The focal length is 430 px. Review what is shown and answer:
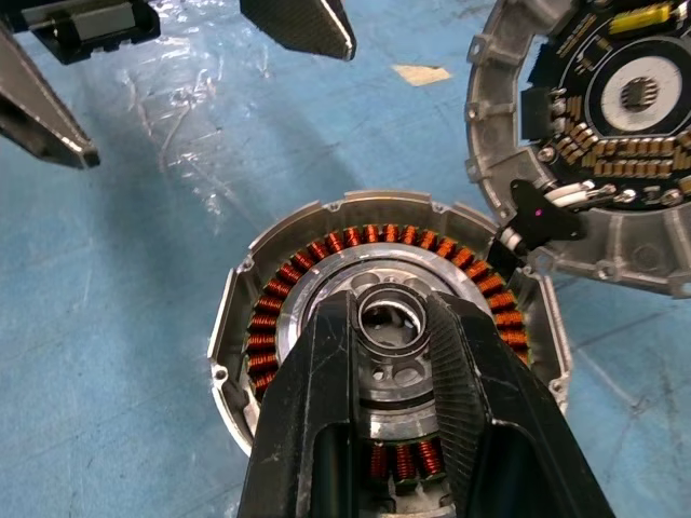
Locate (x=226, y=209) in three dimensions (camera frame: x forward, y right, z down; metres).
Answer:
(0.192, -0.051, -0.024)

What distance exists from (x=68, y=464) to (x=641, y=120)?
186mm

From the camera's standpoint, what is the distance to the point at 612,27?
0.09m

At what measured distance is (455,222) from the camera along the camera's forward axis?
0.427 feet

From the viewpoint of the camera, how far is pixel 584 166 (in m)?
0.10

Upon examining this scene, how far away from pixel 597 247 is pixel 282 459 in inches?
3.56

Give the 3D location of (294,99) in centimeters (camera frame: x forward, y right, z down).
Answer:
(23.9, -2.5, -9.2)

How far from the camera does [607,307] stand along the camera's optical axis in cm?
14.5

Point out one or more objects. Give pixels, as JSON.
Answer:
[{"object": "washer ring", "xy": [391, 322]}]

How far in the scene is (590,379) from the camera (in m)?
0.13

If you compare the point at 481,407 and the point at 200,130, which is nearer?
the point at 481,407

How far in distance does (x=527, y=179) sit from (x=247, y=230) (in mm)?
114

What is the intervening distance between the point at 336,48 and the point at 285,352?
8.5 cm

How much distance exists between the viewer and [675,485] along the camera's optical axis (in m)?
0.12

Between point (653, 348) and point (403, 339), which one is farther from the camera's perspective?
point (653, 348)

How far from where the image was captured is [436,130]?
212 millimetres

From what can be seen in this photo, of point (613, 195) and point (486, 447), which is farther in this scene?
point (613, 195)

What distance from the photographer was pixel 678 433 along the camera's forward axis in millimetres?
122
